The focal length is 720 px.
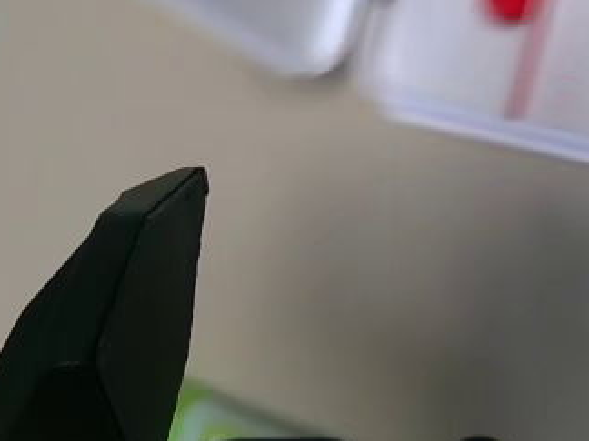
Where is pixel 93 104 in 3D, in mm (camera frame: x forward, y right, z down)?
(258, -71, -42)

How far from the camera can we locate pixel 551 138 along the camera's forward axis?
0.612 ft

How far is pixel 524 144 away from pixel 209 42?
111mm

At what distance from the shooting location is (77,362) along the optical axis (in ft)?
0.268

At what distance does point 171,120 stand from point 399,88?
81 mm

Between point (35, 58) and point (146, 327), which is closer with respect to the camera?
point (146, 327)

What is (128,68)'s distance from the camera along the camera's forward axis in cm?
25.5

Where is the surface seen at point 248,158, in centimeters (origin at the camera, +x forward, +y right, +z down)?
(22.8, -1.4, -2.0)

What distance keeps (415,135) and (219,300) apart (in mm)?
79

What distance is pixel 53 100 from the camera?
0.875 ft

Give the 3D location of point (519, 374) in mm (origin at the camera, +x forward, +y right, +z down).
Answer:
(186, 59, 40)

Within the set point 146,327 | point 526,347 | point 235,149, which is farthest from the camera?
point 235,149

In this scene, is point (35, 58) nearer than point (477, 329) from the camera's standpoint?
No

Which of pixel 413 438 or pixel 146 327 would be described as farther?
pixel 413 438

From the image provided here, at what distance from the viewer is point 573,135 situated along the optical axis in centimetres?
18.5

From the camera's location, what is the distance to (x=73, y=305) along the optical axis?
0.089 m

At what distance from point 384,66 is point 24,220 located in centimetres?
14.2

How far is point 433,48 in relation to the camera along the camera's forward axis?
7.98 inches

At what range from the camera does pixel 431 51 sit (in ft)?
0.665

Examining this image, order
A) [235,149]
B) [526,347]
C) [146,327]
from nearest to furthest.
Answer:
[146,327] → [526,347] → [235,149]

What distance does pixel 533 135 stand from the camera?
18.9 centimetres
